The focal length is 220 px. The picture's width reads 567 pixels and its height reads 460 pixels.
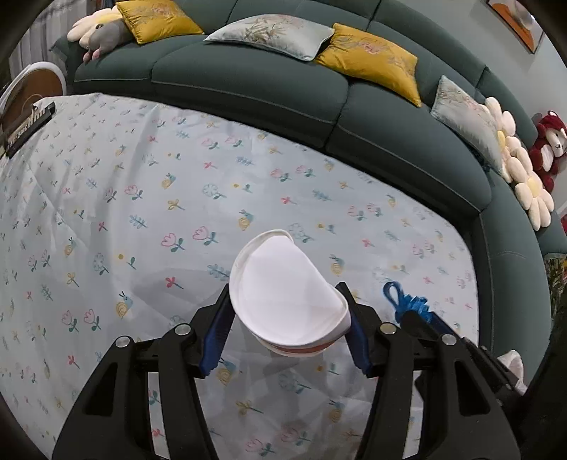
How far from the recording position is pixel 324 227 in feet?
0.722

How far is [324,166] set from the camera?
0.266 m

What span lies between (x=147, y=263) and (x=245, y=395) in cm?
13.5

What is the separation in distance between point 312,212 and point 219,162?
118 mm

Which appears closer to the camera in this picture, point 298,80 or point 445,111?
point 298,80

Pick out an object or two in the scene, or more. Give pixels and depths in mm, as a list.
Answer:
- crushed red-and-white paper cup [287, 301]: 77 mm

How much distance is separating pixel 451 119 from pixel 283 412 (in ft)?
3.341

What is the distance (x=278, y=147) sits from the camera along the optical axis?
0.266 metres

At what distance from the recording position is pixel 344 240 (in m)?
0.217

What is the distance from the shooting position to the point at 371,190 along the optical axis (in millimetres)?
267

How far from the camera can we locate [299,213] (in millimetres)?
221

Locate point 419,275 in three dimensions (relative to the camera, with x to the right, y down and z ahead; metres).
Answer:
(0.159, 0.054, 0.218)

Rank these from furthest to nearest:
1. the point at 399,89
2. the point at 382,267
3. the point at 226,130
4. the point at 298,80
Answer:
1. the point at 399,89
2. the point at 298,80
3. the point at 226,130
4. the point at 382,267

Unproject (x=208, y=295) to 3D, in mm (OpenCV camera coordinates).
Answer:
(-60, 52, 162)

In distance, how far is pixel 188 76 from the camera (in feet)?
1.769

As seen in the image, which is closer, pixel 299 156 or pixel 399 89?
pixel 299 156

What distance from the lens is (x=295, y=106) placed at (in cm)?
57.1

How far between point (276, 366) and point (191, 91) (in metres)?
0.778
